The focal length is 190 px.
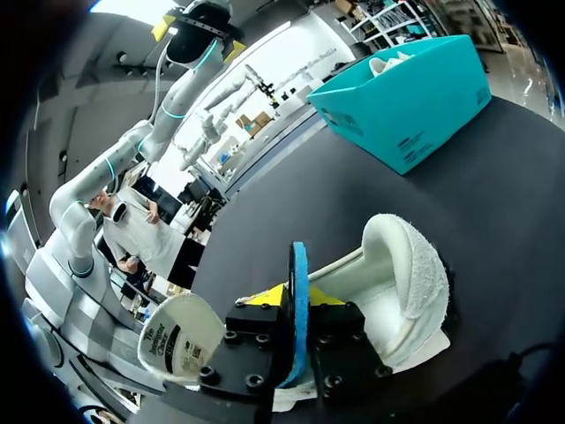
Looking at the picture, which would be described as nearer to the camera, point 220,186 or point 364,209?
point 364,209

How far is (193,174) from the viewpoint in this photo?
1.851 meters

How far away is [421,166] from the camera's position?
214mm

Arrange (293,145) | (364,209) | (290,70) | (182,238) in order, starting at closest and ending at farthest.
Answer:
(364,209)
(293,145)
(182,238)
(290,70)

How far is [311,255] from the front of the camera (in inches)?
10.45

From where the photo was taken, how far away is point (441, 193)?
0.170 m

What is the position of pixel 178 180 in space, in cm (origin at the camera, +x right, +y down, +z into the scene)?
(-305.9, -95.5, 406.3)

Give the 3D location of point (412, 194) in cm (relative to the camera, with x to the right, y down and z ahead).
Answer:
(14.8, -2.9, 20.2)

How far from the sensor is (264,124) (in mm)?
3856

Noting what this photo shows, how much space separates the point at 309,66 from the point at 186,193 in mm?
4148

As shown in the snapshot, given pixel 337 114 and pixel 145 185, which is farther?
pixel 145 185

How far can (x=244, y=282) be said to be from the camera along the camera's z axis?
33.9 cm

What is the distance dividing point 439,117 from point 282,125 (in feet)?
4.776

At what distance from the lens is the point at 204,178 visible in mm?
1930

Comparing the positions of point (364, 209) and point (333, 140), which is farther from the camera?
point (333, 140)

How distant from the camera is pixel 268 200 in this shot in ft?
1.682

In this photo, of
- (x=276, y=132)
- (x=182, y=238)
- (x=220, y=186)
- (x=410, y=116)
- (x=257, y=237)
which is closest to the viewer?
(x=410, y=116)

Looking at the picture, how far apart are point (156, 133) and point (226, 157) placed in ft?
13.072

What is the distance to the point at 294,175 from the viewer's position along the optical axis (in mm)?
505

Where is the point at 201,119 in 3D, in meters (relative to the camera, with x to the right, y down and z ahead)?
(-0.713, -0.734, 1.124)

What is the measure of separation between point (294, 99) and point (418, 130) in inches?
67.15

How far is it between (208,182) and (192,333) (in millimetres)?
2269

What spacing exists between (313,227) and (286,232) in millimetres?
66
